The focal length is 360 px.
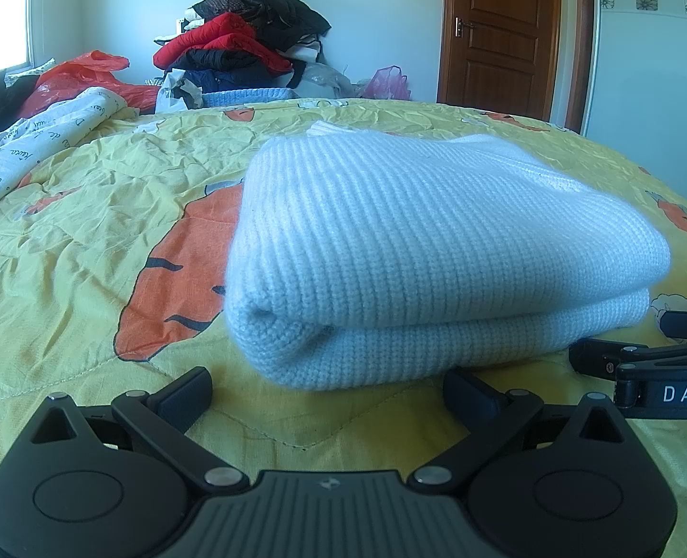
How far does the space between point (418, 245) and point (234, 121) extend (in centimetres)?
49.5

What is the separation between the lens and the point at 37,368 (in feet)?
0.424

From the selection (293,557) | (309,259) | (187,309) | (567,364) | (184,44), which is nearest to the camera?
(293,557)

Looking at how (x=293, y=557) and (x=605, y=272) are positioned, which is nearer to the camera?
(x=293, y=557)

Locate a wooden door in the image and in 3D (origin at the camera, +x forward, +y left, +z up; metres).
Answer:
(501, 40), at (1.825, -1.068, 1.589)

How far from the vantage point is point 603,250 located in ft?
0.425

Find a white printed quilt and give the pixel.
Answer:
[24,160]

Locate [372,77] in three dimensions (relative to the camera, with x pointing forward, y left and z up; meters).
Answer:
(1.858, -0.182, 1.181)

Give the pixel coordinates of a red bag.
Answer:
(81, 74)

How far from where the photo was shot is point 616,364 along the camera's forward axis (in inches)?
4.53

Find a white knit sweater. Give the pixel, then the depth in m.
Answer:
(429, 255), 0.118 m

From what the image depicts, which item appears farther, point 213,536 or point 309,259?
point 309,259

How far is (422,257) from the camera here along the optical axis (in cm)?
11.7

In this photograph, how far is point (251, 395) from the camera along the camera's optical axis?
0.135 meters

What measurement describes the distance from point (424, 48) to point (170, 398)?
2459 mm

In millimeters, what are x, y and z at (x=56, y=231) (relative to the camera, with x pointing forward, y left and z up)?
(228, 241, 42)

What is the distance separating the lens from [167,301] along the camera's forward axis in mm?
177

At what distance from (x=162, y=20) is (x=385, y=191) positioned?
8.649ft

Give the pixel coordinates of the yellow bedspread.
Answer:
(71,255)

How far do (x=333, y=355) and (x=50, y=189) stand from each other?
42.9cm

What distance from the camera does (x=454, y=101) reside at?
6.879 feet

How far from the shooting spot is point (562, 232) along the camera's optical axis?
0.132m
